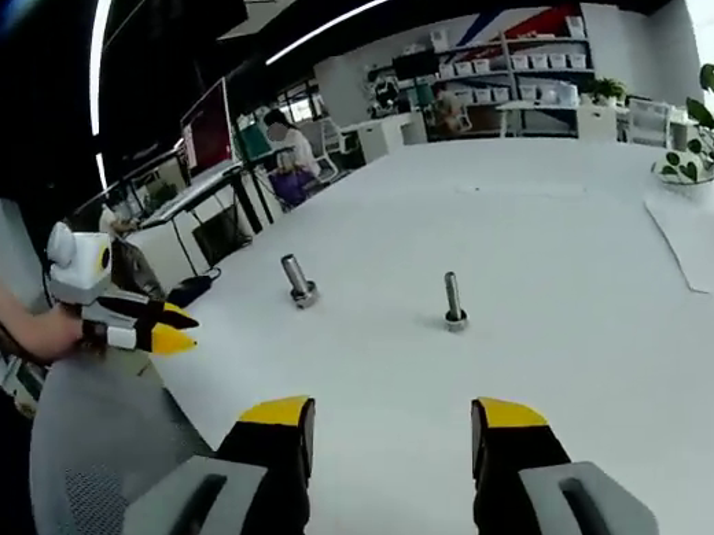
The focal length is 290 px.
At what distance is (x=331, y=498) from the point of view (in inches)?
6.12

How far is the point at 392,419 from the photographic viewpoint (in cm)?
20.1

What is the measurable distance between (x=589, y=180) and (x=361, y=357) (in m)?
0.57

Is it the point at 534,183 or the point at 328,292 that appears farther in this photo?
the point at 534,183

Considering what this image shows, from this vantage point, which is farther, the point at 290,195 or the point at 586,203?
the point at 290,195

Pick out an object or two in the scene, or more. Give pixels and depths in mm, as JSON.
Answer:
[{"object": "thicker stud", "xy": [297, 280], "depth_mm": 357}]

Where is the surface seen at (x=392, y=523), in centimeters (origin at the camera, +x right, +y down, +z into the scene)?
(1.8, 16.3, 13.0)

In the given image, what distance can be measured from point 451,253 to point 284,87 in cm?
648.1

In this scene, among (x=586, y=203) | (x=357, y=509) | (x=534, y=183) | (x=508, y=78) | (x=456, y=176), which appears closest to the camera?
(x=357, y=509)

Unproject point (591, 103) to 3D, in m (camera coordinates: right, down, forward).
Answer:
(2.409, -1.780, 1.927)

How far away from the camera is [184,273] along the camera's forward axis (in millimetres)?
2139

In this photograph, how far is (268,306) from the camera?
398mm

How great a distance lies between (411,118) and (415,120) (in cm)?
6.0

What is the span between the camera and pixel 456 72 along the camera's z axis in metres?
4.15

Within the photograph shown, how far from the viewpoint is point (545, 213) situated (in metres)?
0.38

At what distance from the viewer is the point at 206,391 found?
0.28 m

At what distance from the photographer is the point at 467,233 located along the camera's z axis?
1.314 feet

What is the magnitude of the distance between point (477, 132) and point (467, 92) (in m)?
0.78
